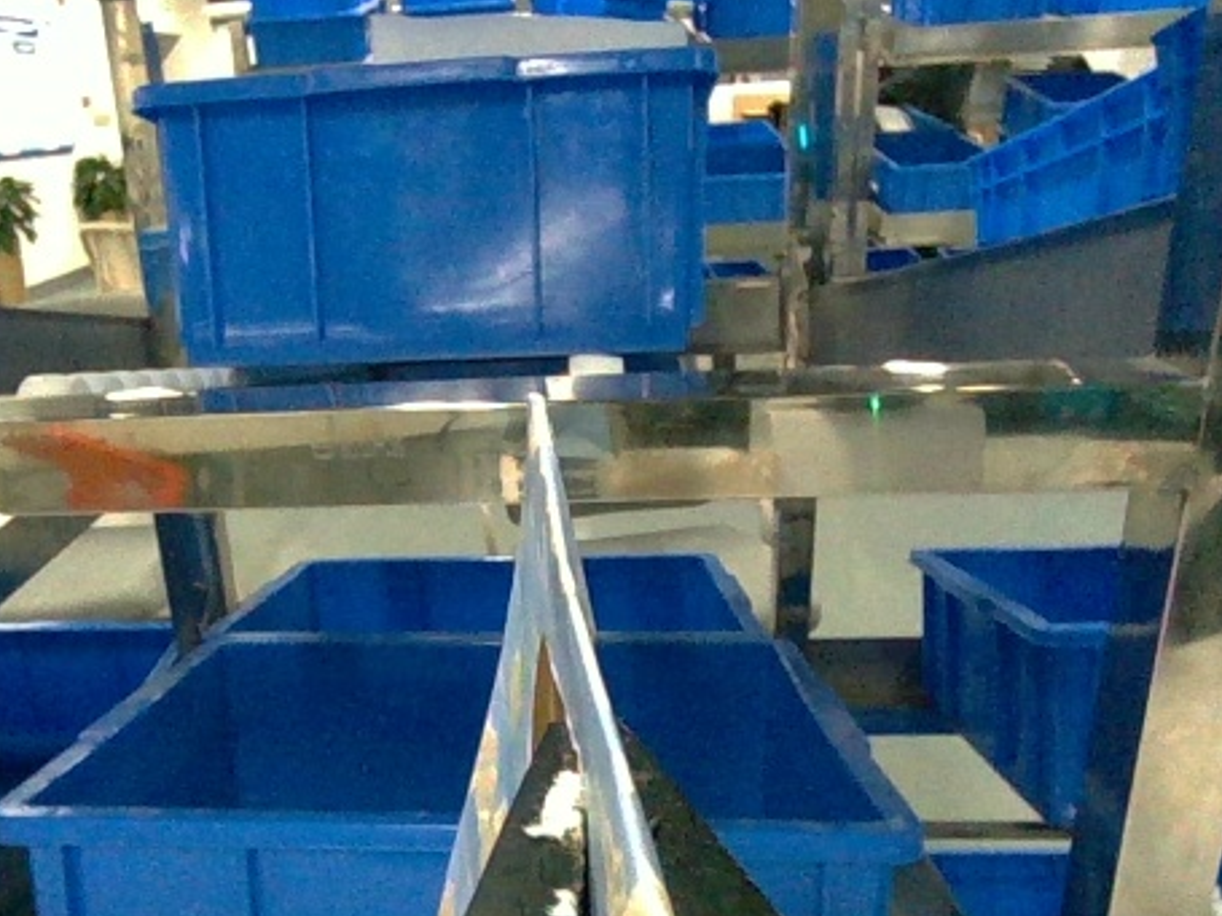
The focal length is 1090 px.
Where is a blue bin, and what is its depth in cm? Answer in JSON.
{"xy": [562, 157], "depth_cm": 63.1}
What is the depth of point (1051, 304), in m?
0.503
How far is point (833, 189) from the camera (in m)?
1.000
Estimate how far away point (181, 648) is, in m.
1.217
